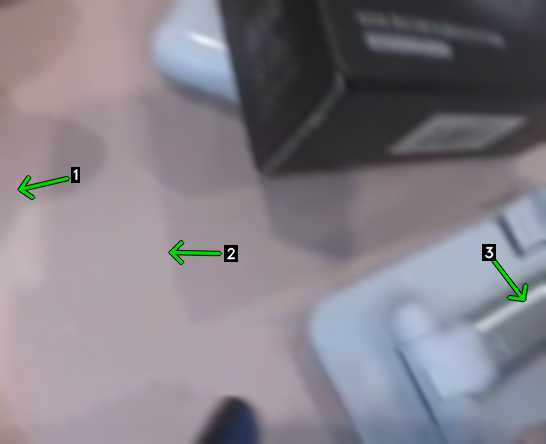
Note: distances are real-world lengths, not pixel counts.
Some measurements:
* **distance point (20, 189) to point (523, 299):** 0.155 metres
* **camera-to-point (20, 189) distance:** 0.148 metres
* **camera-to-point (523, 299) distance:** 0.135 metres
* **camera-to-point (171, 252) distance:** 0.149 metres
